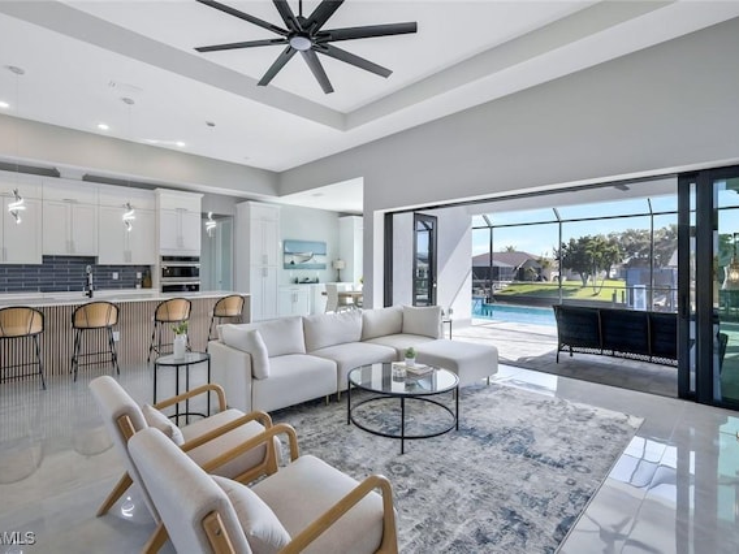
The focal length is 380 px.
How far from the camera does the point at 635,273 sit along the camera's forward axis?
8.18 meters

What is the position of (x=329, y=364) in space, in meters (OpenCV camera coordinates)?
(-0.39, 0.85, 3.72)

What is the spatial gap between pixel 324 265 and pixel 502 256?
15.6 feet

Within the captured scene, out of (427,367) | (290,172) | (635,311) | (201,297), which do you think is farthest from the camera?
(290,172)

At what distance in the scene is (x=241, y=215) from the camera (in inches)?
338

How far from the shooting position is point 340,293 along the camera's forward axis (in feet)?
29.1

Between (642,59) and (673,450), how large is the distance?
3.59 metres

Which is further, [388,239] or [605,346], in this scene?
[388,239]

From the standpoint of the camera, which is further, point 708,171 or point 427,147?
point 427,147

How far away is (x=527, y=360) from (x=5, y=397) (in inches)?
245

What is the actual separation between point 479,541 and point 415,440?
3.61 feet

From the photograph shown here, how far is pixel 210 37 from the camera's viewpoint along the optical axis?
152 inches

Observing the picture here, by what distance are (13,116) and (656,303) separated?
1121 cm

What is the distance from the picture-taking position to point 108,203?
256 inches

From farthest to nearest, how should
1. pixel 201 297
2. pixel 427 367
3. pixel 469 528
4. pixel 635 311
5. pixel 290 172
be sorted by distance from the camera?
pixel 290 172 → pixel 201 297 → pixel 635 311 → pixel 427 367 → pixel 469 528

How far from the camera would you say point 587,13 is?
3.50m

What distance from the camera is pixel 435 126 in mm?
5584

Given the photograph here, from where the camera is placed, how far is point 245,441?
6.09 feet

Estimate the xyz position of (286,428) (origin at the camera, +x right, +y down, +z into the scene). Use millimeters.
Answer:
(-402, 734, 1847)

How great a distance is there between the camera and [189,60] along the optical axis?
417 centimetres

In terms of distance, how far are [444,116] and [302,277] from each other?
5579 millimetres

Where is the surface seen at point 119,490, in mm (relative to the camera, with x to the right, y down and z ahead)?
(-1378, 1176, 2077)

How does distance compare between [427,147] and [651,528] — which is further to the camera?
[427,147]
